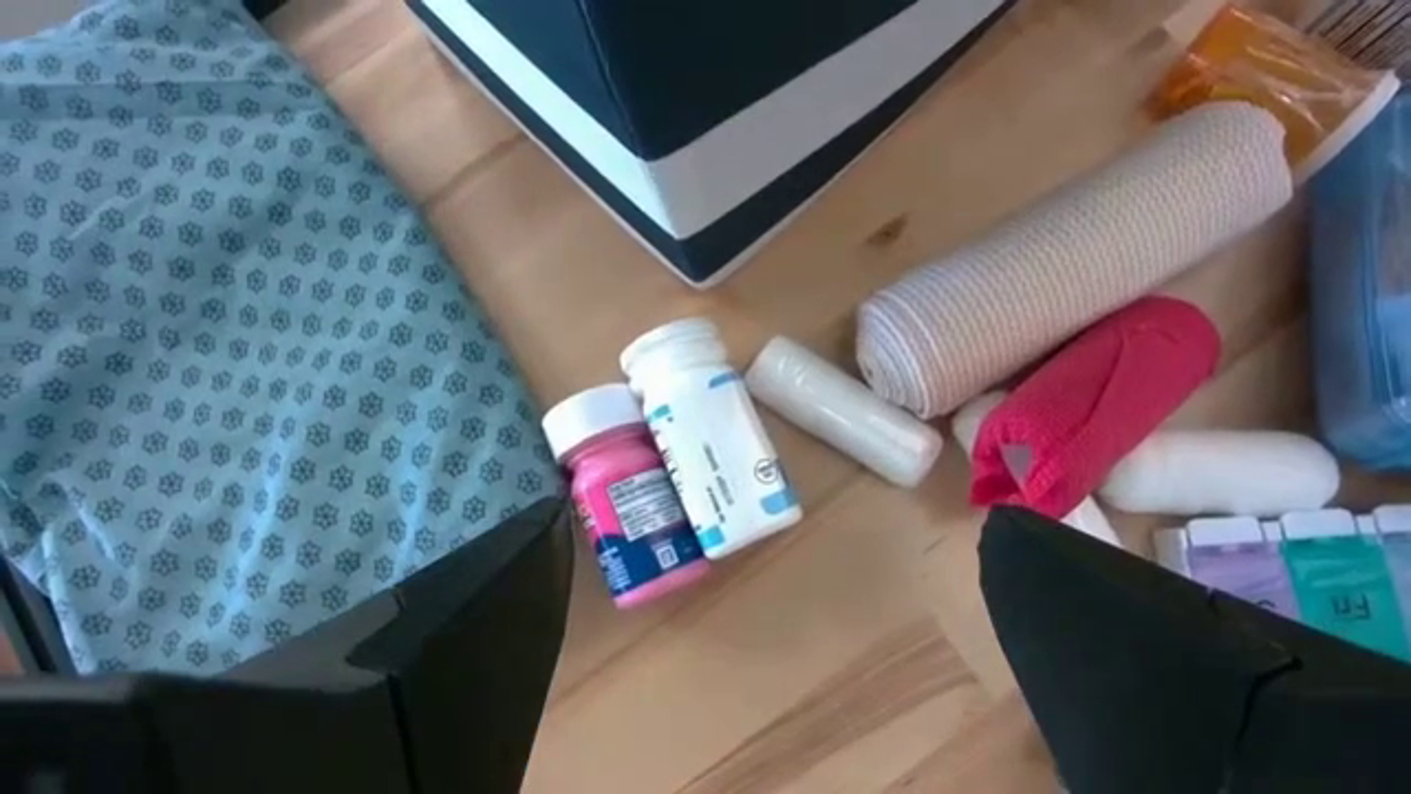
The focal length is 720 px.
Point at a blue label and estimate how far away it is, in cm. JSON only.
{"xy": [713, 442], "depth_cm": 25.0}
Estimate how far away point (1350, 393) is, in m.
0.248
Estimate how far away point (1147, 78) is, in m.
0.308
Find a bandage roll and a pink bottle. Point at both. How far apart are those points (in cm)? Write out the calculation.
Bandage roll: at (1081, 232), depth ≈ 26.3 cm
Pink bottle: at (625, 506), depth ≈ 26.0 cm
Offset in the image plane ≈ 19.6 cm
Depth offset = 26.3 − 26.0 = 0.3 cm
Total distance = √(offset in the image plane² + depth offset²) = √(19.6² + 0.3²) = 19.6 cm
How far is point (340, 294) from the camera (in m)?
0.296
